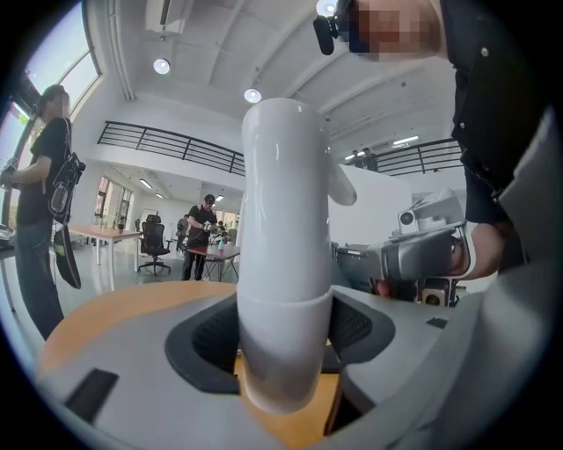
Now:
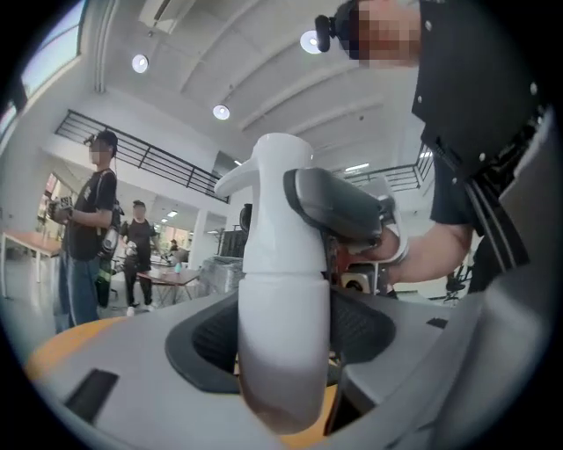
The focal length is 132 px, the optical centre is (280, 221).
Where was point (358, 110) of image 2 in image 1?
[398, 75]
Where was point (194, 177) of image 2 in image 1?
[236, 162]
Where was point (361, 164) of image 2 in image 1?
[411, 137]
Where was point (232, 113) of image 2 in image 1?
[264, 95]
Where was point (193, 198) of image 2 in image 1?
[236, 182]
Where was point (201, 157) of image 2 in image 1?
[240, 143]
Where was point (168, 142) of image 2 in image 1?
[207, 133]
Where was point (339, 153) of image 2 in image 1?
[385, 124]
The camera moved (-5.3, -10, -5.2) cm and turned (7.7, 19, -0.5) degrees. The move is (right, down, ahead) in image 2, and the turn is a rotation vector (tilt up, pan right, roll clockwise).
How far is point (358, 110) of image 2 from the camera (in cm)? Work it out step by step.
In image 1: (398, 75)
Lens distortion: too large to triangulate
Depth ≈ 476.8 cm
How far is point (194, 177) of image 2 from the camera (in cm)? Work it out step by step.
In image 1: (236, 162)
Lens distortion: too large to triangulate
Depth ≈ 513.0 cm
